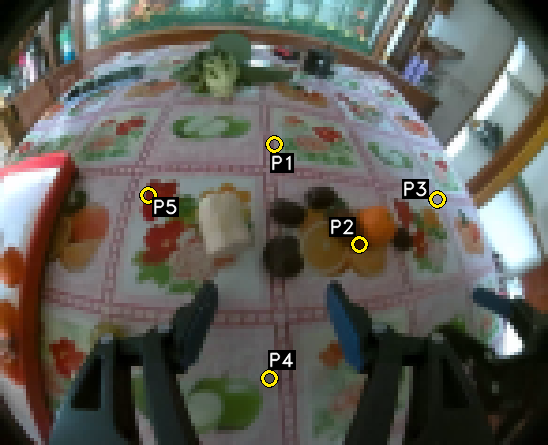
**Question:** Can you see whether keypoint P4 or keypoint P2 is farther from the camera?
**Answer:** Keypoint P2 is the farther one.

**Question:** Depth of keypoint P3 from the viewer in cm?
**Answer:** Looks like 22.6 centimetres.

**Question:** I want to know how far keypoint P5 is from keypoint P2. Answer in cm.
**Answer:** My estimate is 17.7 centimetres.

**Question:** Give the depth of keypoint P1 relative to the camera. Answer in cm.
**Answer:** Close to 19.8 centimetres.

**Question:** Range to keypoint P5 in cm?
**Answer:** Depth: 14.7 centimetres.

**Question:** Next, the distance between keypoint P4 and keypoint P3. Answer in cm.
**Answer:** Somewhere around 29.4 centimetres.

